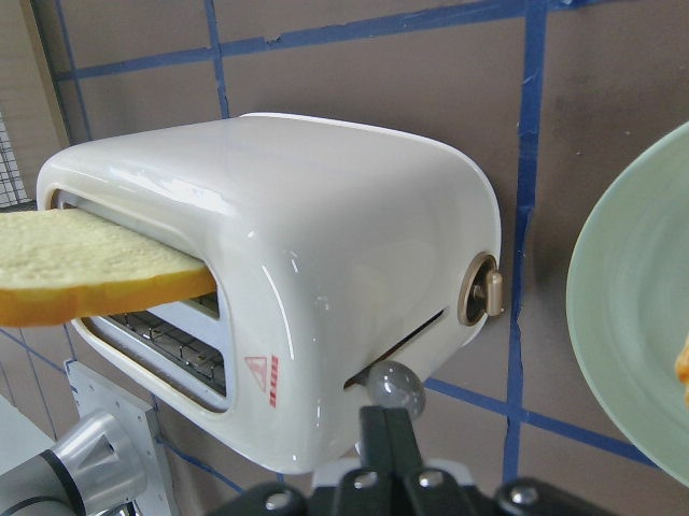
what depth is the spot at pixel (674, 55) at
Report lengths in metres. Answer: 0.213 meters
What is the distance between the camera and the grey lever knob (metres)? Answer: 0.182 meters
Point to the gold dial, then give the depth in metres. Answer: (481, 292), 0.259 meters
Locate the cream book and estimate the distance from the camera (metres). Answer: no cream book in view
